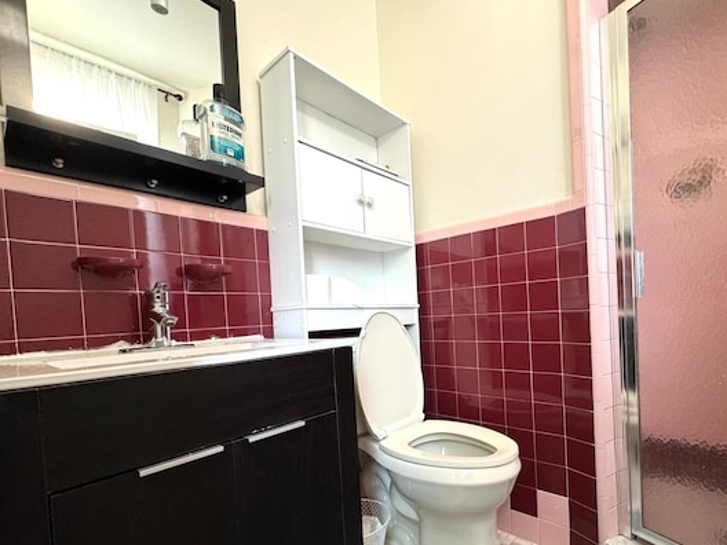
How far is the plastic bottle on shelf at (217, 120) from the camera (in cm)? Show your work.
Edge pixels: (216, 83), (229, 165)
Actual span ~ 25.6 cm
Apparent span = sqrt((229 - 216)**2 + (165 - 83)**2) = 83 px
Focal length ~ 370 px
Distance from the camera = focal length * actual span / apparent span = 370 * 25.6 / 83 = 114.1 cm
